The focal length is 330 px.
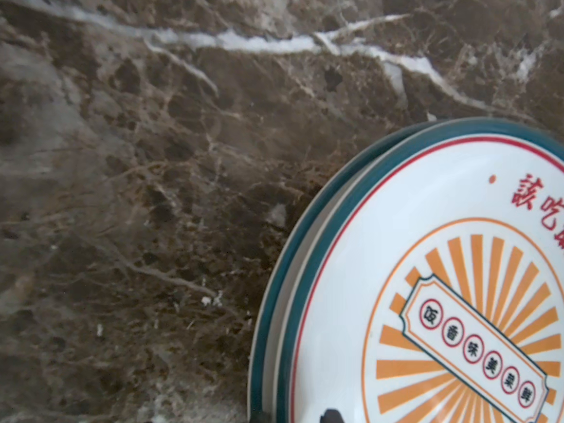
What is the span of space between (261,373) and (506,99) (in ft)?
0.55

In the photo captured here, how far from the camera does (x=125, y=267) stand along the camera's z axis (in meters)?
0.11

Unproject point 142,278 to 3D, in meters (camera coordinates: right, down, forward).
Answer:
(-0.045, 0.021, 0.108)

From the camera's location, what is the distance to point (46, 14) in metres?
0.11

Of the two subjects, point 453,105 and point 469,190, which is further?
point 453,105

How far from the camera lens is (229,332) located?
0.11m

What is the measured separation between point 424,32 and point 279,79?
0.07 meters

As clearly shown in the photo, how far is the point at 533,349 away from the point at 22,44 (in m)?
0.22

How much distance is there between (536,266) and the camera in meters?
0.14

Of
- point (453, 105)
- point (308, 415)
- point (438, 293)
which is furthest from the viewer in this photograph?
point (453, 105)

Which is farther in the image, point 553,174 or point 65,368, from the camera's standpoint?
point 553,174

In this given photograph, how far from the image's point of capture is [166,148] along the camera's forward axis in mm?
114

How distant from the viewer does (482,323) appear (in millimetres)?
133

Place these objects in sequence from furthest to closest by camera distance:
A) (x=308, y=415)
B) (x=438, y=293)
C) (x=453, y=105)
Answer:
(x=453, y=105) > (x=438, y=293) > (x=308, y=415)

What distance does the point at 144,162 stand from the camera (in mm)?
111

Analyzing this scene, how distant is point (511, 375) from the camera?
0.14 metres

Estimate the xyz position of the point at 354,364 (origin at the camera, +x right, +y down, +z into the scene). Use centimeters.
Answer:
(2.6, 5.0, 11.0)

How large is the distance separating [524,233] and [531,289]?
0.081 feet

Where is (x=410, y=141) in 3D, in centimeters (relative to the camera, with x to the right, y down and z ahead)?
(4.6, -2.3, 11.8)

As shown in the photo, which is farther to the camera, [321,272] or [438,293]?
[438,293]

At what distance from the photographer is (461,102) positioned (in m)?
0.15

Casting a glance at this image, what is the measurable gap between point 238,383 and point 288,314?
0.125 feet
